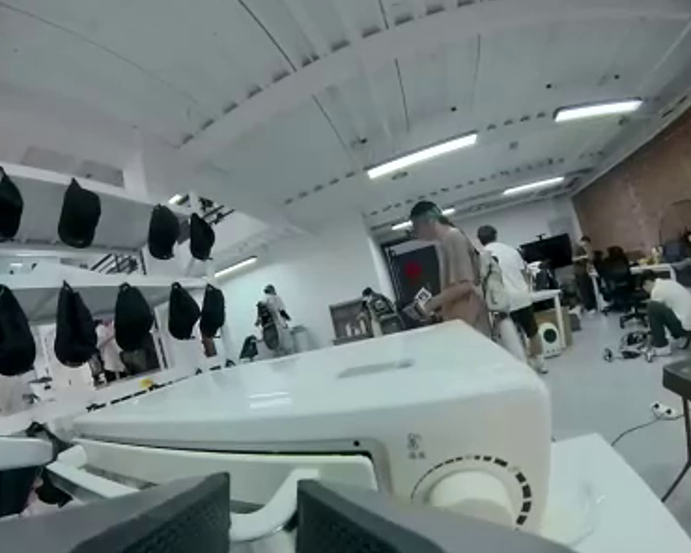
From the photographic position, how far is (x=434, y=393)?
0.12 m

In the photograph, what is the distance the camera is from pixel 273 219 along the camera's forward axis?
158.48 inches

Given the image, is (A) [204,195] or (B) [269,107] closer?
(B) [269,107]

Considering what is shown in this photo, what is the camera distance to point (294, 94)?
203.5 cm

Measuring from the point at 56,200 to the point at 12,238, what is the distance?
36.2cm

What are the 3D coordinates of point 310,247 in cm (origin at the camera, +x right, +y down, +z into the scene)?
(-60.1, -52.7, 512.1)

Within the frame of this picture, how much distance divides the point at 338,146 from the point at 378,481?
350.5 centimetres

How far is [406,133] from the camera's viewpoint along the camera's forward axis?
3320 mm

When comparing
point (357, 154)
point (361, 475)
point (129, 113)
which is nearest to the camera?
point (361, 475)

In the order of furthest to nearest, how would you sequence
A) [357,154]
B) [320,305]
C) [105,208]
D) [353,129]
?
1. [320,305]
2. [357,154]
3. [353,129]
4. [105,208]

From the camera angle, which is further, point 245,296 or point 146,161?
point 245,296

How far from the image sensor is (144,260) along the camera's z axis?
5.235 ft

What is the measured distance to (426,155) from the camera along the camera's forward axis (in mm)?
3063

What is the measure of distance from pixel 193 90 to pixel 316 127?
129.1 cm

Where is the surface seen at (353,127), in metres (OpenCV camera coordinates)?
(0.140, -1.563, 2.980)

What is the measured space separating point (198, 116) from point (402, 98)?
6.057ft

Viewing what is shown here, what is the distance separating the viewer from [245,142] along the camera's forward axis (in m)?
2.60

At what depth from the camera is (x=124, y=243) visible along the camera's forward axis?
1.44 meters

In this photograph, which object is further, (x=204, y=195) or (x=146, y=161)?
(x=204, y=195)

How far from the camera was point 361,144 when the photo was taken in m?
3.33

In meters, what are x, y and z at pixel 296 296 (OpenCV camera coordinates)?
(-0.859, 0.335, 4.957)

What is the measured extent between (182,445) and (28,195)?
4.142ft

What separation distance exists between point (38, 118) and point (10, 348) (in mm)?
1668
